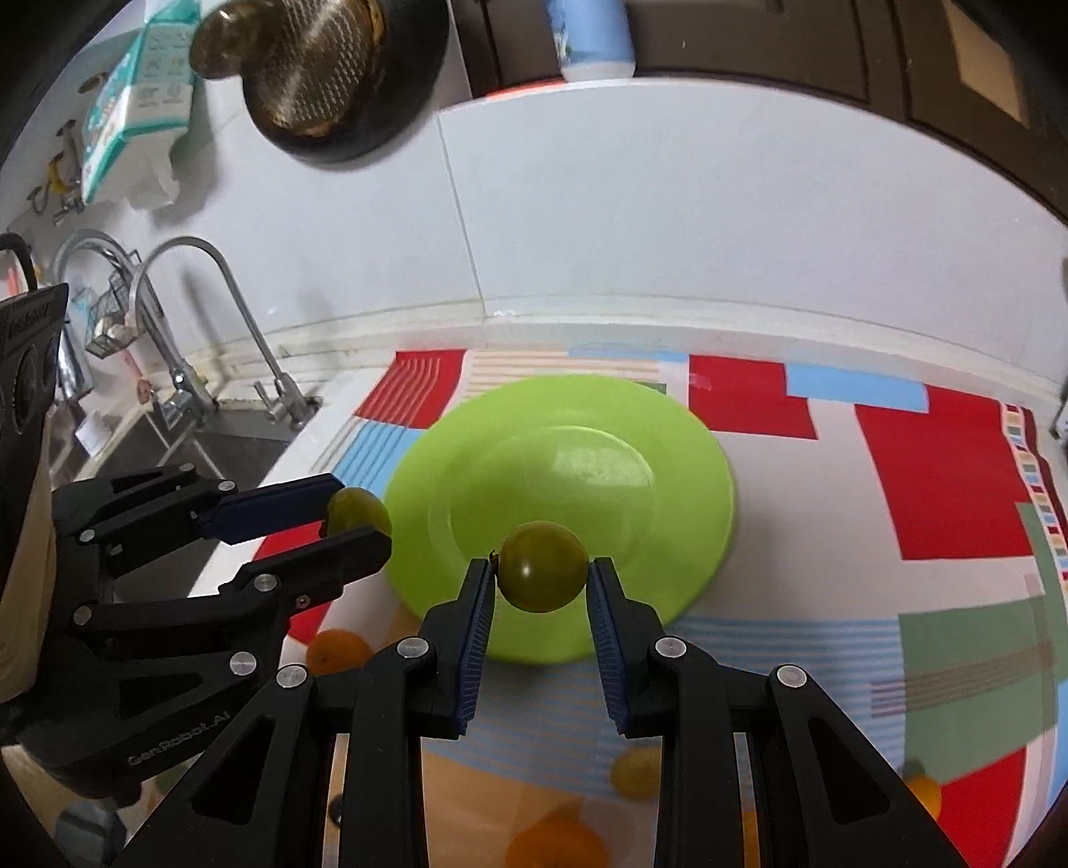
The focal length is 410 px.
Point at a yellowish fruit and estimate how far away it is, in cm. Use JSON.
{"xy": [543, 561], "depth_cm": 11.3}
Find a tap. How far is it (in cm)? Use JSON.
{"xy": [291, 402], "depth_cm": 39.0}
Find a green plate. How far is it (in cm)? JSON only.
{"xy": [609, 459], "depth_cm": 26.7}
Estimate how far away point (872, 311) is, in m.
0.249
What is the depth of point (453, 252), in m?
0.329
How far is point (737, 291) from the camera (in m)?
0.288
